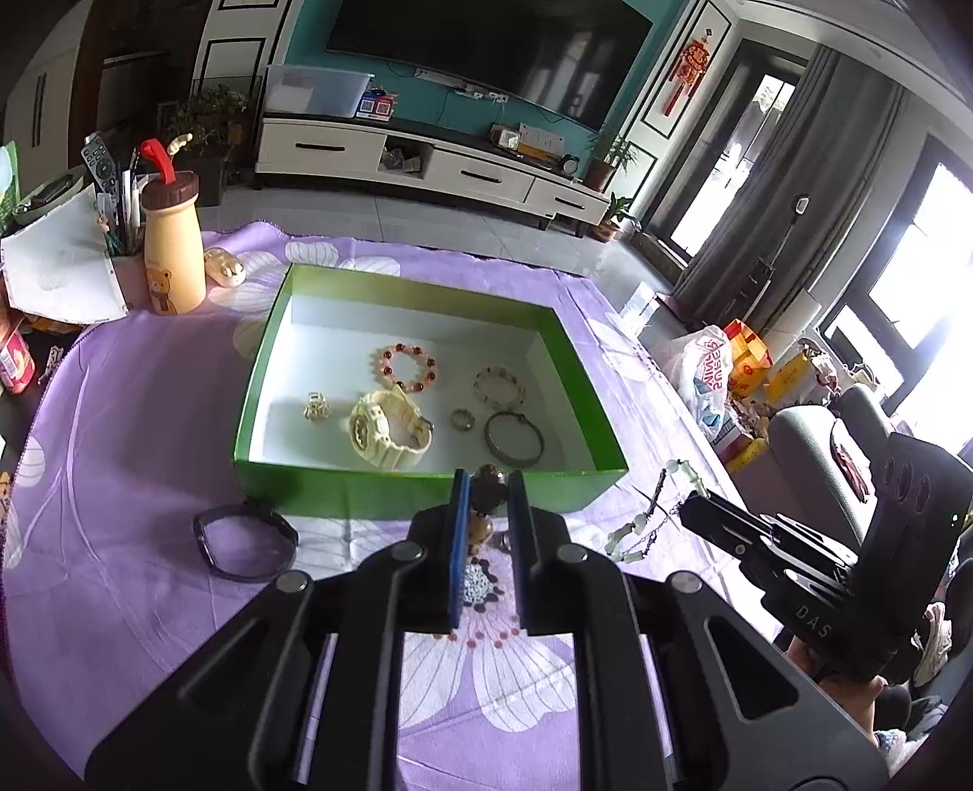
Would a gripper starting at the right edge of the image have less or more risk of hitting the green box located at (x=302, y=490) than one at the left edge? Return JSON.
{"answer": "less"}

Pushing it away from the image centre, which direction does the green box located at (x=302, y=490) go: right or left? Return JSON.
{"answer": "left"}

